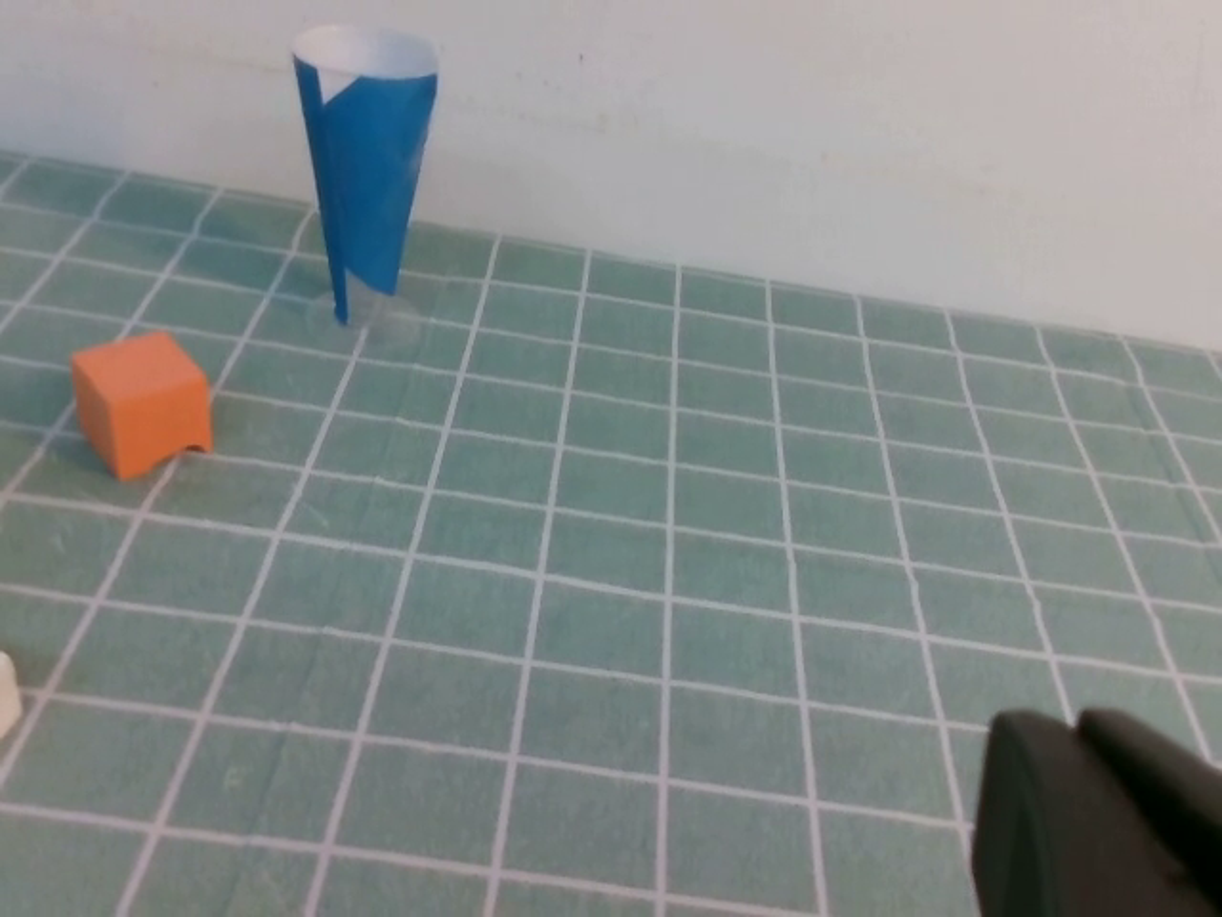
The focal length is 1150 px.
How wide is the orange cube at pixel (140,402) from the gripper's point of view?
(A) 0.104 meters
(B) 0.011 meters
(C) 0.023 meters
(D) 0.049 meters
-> D
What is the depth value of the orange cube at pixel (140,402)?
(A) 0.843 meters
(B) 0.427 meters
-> B
